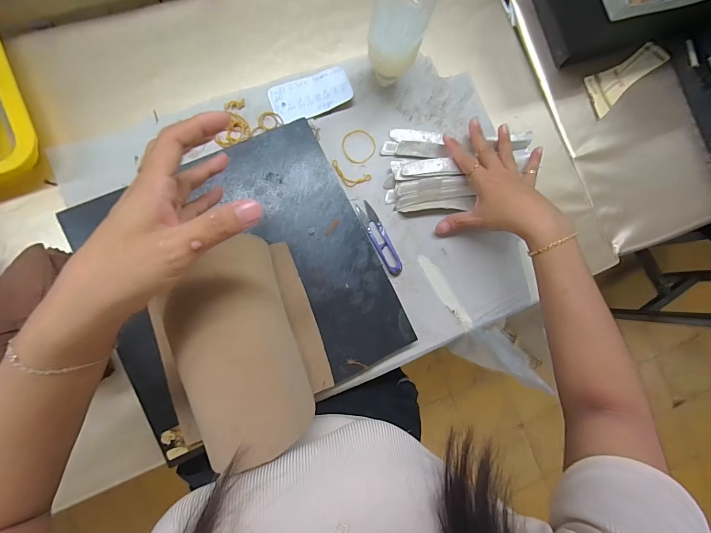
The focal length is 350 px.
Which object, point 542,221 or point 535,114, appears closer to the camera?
point 542,221

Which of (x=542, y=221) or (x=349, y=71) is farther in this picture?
(x=349, y=71)

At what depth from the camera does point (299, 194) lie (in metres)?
0.416

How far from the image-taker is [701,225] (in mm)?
525

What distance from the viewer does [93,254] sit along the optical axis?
0.189 m

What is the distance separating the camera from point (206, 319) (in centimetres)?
26.6

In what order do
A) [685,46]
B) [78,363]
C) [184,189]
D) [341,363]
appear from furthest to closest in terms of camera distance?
1. [685,46]
2. [341,363]
3. [184,189]
4. [78,363]

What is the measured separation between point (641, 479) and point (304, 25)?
56.9cm

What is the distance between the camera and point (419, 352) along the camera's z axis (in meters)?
0.439

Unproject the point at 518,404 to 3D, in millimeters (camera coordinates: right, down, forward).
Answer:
(563, 476, 1195)

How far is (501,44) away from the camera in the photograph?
501mm

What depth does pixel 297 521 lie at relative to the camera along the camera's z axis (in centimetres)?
21.5

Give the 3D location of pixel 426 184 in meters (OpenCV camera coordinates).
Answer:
(0.089, -0.103, 0.438)

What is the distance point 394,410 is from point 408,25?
0.461 meters

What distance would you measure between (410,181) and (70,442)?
1.359 feet

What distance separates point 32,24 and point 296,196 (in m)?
0.379

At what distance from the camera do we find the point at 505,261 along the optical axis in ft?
1.487

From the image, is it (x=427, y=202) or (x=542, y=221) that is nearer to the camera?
(x=542, y=221)

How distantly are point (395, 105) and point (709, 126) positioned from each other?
475 mm

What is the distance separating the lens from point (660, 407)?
4.449 ft

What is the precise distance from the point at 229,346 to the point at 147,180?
131mm

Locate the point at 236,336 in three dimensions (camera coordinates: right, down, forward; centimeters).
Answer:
(-9.3, 5.4, 27.0)

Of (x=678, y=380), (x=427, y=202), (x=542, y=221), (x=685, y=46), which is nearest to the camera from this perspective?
(x=542, y=221)
